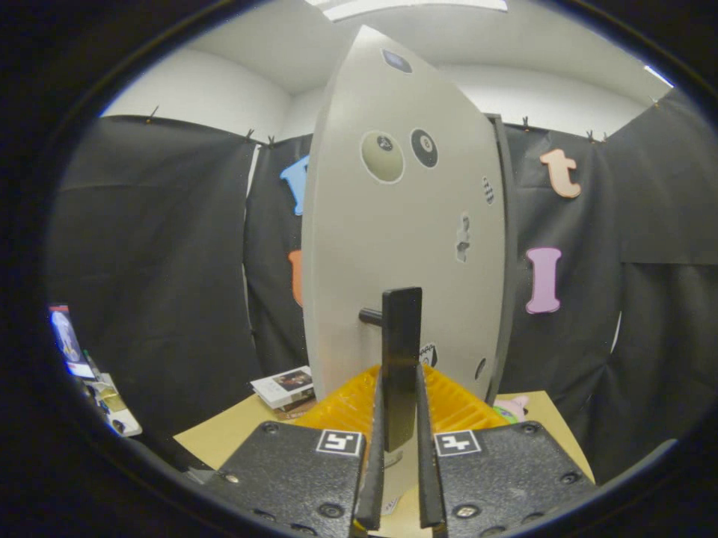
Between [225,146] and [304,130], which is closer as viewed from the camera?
[225,146]

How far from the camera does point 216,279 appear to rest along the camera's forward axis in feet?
3.419

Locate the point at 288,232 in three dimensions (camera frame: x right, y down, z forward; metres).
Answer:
(-0.336, -0.197, 1.089)

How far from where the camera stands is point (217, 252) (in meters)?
1.044

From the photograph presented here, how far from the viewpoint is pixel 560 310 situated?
27.10 inches

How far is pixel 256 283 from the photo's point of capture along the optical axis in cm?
113.8

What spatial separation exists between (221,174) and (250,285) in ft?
2.245

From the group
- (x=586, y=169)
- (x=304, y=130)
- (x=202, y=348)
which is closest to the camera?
(x=586, y=169)

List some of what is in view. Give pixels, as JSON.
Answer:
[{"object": "tan tabletop", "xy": [226, 436]}, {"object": "pale shoe cabinet door", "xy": [399, 246]}, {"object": "small book", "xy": [285, 387]}, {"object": "orange ribbed tray", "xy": [354, 407]}]

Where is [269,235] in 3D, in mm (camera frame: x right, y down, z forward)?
(-444, -189, 1118)

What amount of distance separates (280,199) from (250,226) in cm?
21.9

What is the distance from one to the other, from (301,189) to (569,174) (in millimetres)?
1219

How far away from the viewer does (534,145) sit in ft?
2.233

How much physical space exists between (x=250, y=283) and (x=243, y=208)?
0.454m

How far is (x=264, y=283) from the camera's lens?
1122 millimetres

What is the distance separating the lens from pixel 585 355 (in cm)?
60.6

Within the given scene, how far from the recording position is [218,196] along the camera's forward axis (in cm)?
101.8

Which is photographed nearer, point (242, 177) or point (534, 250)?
point (534, 250)
